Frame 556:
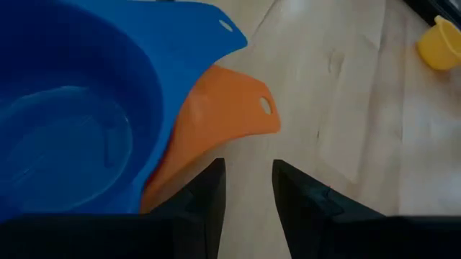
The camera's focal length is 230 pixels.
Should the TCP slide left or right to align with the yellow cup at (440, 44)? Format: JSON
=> {"estimate": "right"}
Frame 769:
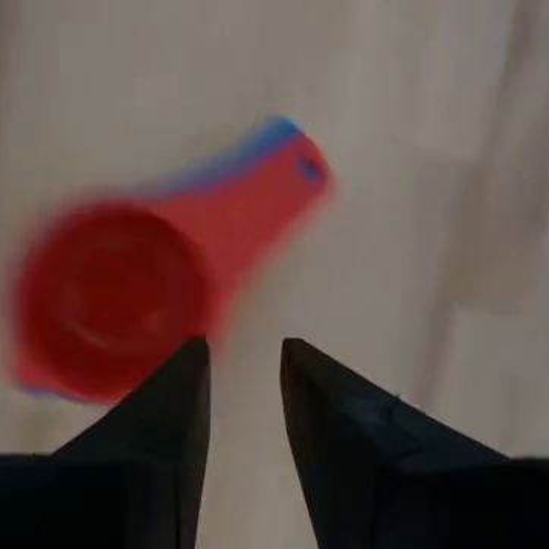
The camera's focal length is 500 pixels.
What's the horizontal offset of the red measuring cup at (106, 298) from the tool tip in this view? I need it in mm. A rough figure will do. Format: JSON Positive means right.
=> {"right_mm": -60}
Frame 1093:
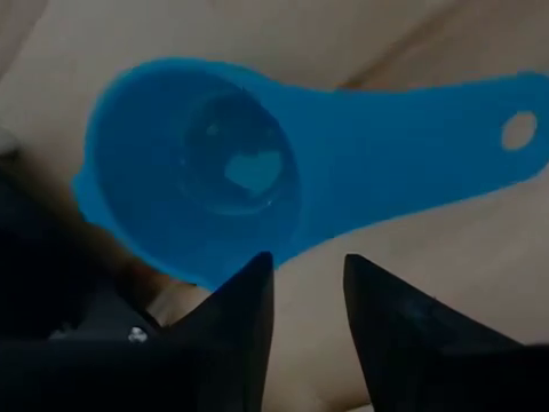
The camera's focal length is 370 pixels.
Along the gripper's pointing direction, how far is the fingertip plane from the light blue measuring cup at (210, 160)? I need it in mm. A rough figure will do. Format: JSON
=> {"estimate_mm": 40}
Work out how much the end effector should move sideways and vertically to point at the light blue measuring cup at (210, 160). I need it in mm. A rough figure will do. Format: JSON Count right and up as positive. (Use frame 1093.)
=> {"right_mm": -37, "up_mm": 25}
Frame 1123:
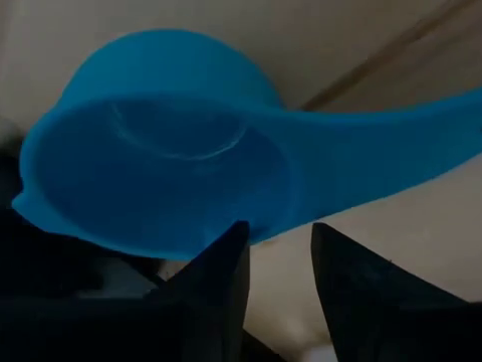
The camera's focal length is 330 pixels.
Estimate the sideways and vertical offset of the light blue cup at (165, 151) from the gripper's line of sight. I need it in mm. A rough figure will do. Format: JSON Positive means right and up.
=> {"right_mm": -46, "up_mm": 24}
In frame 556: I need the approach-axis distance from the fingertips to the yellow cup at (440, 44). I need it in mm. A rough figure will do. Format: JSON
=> {"estimate_mm": 226}
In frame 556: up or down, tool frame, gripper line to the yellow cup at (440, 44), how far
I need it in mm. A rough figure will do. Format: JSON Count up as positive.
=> {"up_mm": 60}
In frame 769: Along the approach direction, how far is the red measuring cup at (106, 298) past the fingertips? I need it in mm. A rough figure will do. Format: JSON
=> {"estimate_mm": 122}
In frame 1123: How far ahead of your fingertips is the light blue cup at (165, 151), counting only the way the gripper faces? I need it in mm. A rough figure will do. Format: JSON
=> {"estimate_mm": 28}
